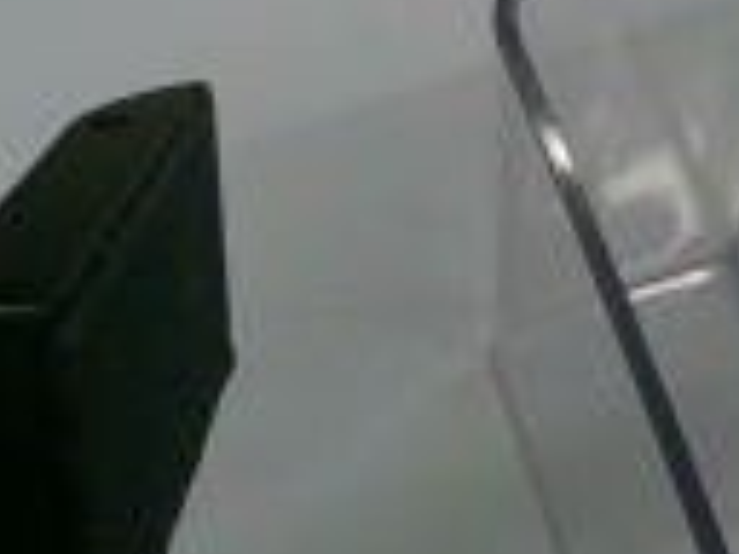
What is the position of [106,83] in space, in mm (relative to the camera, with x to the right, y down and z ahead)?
(-46, -35, 226)

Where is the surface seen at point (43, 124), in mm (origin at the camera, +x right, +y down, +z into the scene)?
(-57, -27, 224)

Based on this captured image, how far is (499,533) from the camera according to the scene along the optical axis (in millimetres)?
193

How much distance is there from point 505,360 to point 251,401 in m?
0.04

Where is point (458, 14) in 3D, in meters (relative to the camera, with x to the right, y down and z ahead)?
(0.017, -0.048, 0.226)

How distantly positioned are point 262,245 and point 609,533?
0.07 meters

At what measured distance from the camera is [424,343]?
0.672ft

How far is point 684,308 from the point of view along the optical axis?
0.671 feet

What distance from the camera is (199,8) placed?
0.23 meters

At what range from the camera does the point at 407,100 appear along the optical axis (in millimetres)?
221

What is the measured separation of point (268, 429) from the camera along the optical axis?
0.20 meters

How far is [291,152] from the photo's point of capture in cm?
21.9

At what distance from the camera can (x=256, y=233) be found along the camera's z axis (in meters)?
0.21

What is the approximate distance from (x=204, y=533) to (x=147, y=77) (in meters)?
0.08

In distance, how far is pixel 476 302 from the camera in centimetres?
20.7
